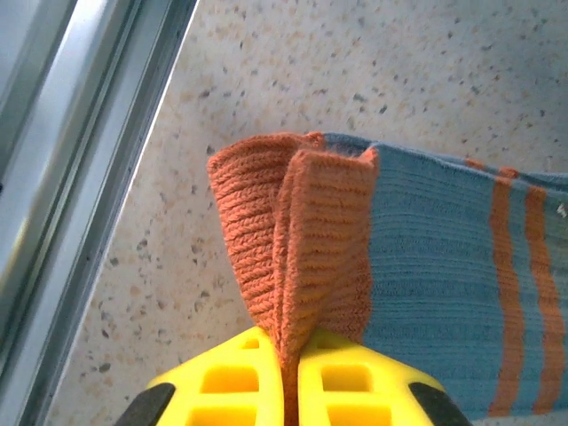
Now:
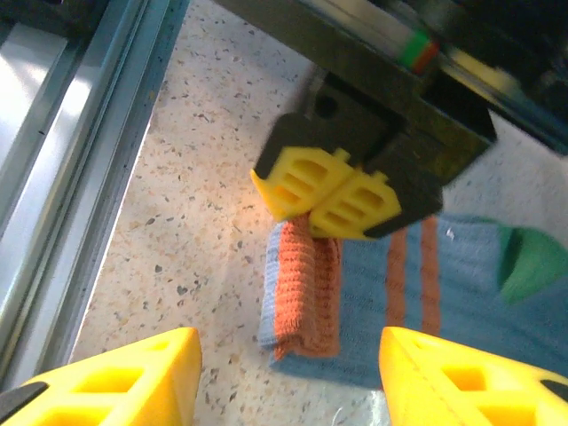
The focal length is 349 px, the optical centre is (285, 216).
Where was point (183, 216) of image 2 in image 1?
[242, 93]
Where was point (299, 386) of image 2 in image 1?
hidden
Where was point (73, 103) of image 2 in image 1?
out of view
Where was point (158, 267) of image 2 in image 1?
[210, 149]
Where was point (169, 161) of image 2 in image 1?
[230, 23]
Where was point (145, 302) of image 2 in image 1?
[194, 186]
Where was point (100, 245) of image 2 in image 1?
[147, 115]
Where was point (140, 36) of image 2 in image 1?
out of view
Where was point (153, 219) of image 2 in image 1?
[208, 92]
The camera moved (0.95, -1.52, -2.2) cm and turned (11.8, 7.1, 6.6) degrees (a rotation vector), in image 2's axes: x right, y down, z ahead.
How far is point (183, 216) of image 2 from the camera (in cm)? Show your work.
In image 1: (242, 93)
Lens distortion: small
Without the rotation = (242, 93) rotated by (-11.8, -7.1, -6.6) degrees = (191, 175)
Parallax in y = 175 - 216 = -41 px
Pixels from centre = 175 - 216 = -41 px
Depth = (focal length * move down - pixels from centre * move ahead) / parallax = (349 * (-1.52) - (-41) * (-2.2)) / (-41) = (-530.48 - 90.2) / (-41) = -620.68 / (-41) = 15.1 cm
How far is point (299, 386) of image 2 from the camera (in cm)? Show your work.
In image 1: hidden, so can't triangulate
Estimated depth ≈ 14.2 cm
